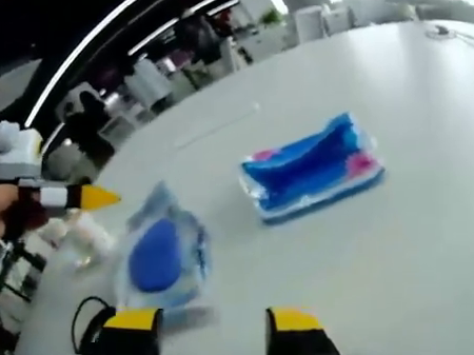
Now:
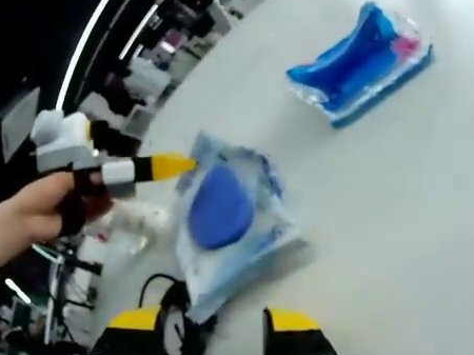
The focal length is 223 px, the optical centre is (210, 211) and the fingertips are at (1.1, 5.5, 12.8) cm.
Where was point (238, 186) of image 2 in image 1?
[176, 244]
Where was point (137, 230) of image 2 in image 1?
[85, 248]
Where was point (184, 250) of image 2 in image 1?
[120, 282]
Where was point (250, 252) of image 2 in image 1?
[168, 304]
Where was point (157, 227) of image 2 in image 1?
[103, 251]
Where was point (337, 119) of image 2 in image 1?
[269, 217]
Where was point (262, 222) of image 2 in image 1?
[184, 283]
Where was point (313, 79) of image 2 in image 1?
[261, 176]
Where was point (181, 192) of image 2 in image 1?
[130, 229]
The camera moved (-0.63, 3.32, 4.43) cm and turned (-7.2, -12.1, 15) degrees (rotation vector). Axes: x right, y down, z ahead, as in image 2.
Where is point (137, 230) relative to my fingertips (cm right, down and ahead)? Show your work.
In image 1: (85, 248)
Lens distortion: too large to triangulate
Depth by eye ≈ 33.0 cm
Right of the camera ≈ -11.3 cm
Down from the camera ≈ 2.9 cm
From the fingertips = (right, down, depth) - fingertips = (-11.3, 2.9, 33.0) - (1.1, 5.5, 12.8) = (-12.4, -2.6, 20.2) cm
Between the fingers? no
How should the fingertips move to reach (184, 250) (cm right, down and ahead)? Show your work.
In image 1: (120, 282)
Lens distortion: too large to triangulate
Depth by eye ≈ 24.0 cm
Right of the camera = (x - centre x) · depth / focal length = (184 - 210) · 24.0 / 223 = -2.8 cm
Down from the camera = (y - centre y) · depth / focal length = (250 - 211) · 24.0 / 223 = 4.2 cm
From the fingertips = (right, down, depth) - fingertips = (-2.8, 4.2, 24.0) - (1.1, 5.5, 12.8) = (-3.9, -1.3, 11.2) cm
Between the fingers? no
